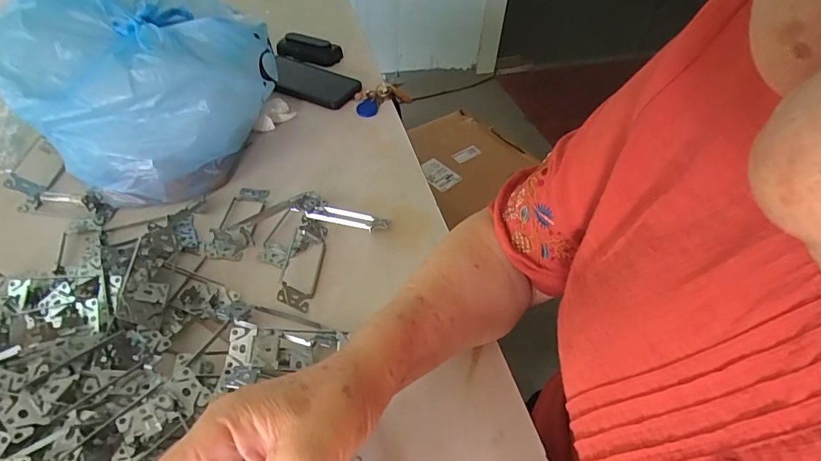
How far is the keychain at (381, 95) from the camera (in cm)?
64.8
